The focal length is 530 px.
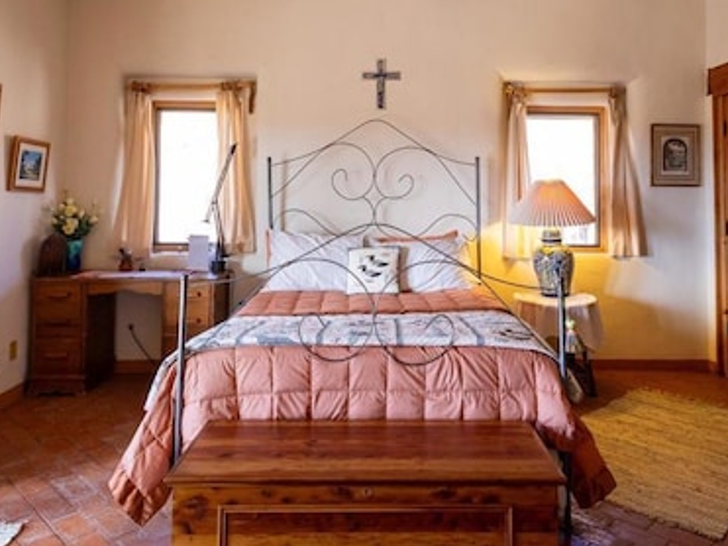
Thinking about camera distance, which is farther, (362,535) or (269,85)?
(269,85)

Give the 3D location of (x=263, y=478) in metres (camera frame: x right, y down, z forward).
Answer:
(-0.29, 0.60, 1.60)

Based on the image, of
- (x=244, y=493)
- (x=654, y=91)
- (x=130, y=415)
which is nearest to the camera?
(x=244, y=493)

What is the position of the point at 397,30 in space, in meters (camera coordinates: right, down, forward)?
(0.27, -1.92, 4.03)

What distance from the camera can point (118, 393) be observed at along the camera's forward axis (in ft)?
12.3

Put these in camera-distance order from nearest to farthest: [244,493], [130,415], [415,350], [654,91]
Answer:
[244,493] < [415,350] < [130,415] < [654,91]

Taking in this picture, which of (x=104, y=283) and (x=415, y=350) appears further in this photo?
(x=104, y=283)

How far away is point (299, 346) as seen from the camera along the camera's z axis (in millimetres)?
2118

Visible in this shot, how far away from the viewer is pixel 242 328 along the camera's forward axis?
7.67 ft

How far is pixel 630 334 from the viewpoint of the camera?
4.14m

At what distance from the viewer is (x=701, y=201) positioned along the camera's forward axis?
13.3 feet

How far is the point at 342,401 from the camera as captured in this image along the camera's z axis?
2.06 meters

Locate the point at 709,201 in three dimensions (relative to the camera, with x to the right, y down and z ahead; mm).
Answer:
(2728, -571, 4027)

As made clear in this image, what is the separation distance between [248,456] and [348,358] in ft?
1.78

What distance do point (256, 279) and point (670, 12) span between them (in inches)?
153

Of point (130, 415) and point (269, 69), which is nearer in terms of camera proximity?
point (130, 415)

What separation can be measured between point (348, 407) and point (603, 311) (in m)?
2.87

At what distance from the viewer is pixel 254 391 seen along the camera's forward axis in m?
2.07

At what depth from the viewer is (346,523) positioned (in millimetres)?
1619

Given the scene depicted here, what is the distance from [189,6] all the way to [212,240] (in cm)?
184

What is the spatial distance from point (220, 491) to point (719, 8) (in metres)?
4.69

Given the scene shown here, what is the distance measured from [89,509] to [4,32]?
9.90 ft

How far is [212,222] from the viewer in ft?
13.5
